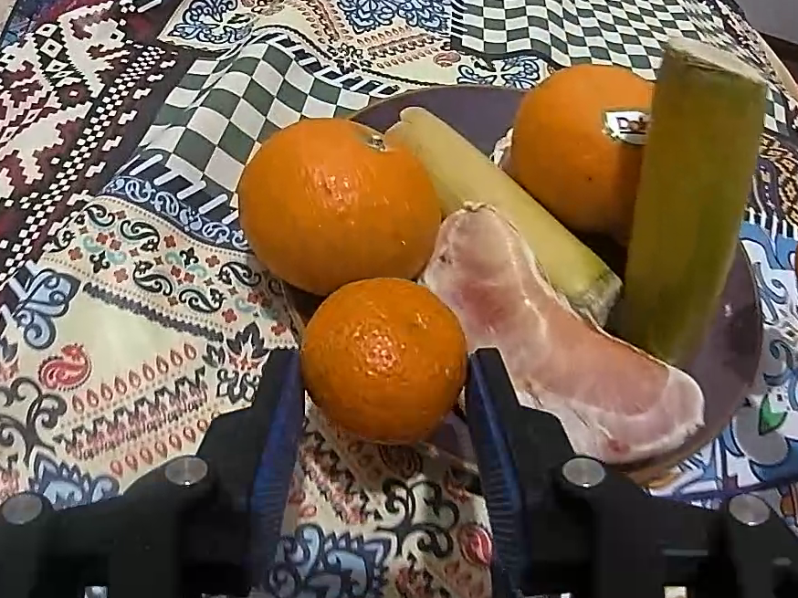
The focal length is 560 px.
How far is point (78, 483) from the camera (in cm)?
13.0
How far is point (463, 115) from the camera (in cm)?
25.9
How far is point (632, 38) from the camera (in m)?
0.35
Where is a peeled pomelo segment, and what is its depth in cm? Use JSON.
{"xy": [559, 348], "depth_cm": 15.4}
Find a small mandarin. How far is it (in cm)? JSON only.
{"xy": [383, 358], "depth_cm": 10.9}
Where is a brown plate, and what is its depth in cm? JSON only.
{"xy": [737, 355], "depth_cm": 17.7}
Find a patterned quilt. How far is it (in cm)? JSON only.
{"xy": [39, 219], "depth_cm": 18.4}
